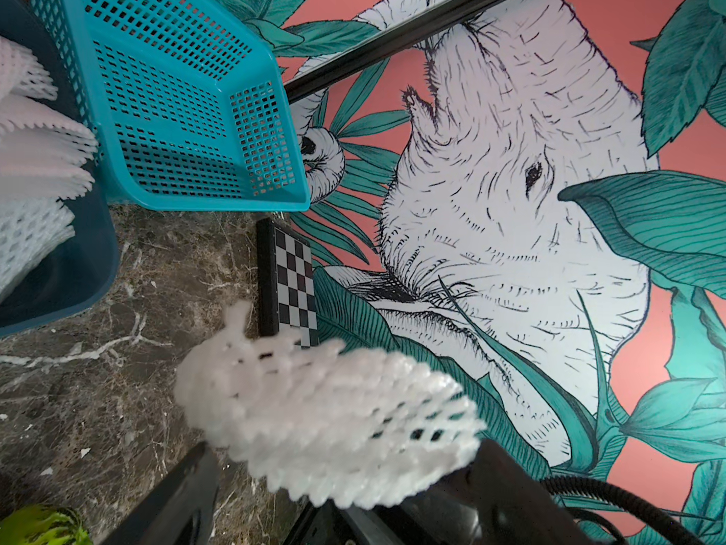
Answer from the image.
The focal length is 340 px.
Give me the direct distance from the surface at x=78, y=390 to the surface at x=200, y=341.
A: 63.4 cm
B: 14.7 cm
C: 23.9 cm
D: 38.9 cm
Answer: B
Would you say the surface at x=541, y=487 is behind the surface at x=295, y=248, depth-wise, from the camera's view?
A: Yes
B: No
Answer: B
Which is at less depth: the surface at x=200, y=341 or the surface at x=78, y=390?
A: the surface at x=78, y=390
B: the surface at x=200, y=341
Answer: A
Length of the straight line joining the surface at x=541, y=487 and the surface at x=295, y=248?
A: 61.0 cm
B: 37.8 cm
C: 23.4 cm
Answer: A
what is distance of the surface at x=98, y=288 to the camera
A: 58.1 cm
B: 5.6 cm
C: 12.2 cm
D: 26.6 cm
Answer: D
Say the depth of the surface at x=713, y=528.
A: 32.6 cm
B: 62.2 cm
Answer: B
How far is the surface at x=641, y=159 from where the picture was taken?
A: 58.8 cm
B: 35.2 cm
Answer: A
